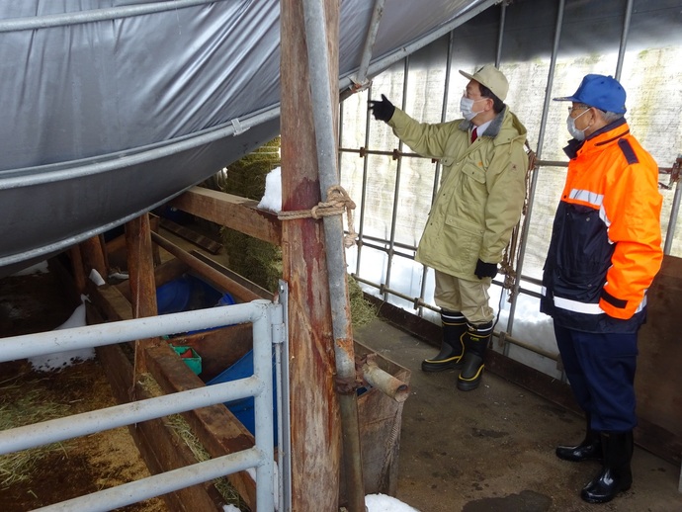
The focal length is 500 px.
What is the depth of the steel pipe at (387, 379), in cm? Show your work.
Edge pixels: (362, 367), (407, 398)
Real span ≈ 14.8 cm
Span in pixels = √((407 − 362)² + (398 − 367)²) = 55 px
Depth = focal length × real span ÷ span in pixels = 500 × 14.8 ÷ 55 = 134.5 cm
